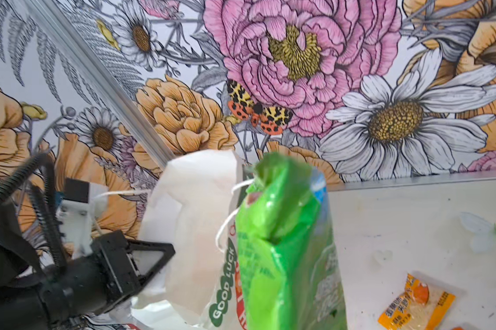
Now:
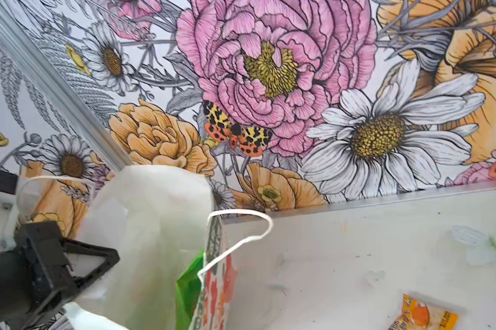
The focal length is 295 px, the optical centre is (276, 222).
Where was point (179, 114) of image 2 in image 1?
[204, 91]
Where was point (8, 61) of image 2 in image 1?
[44, 35]
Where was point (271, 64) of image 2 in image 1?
[294, 48]
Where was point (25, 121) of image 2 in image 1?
[61, 95]
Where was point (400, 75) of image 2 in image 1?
[422, 63]
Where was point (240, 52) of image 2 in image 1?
[265, 34]
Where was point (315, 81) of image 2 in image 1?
[337, 65]
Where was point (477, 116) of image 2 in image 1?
[495, 107]
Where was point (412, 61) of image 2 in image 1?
[435, 50]
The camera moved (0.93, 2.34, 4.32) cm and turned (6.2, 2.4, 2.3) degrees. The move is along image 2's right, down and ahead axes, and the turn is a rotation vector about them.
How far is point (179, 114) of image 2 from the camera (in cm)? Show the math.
Same point in image 1: (204, 91)
Lens distortion: small, but non-square pixels can throw off triangulation
Depth ≈ 64.9 cm
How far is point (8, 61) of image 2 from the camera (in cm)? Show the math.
Same point in image 1: (44, 35)
Lens distortion: small, but non-square pixels can throw off triangulation
Depth ≈ 60.5 cm
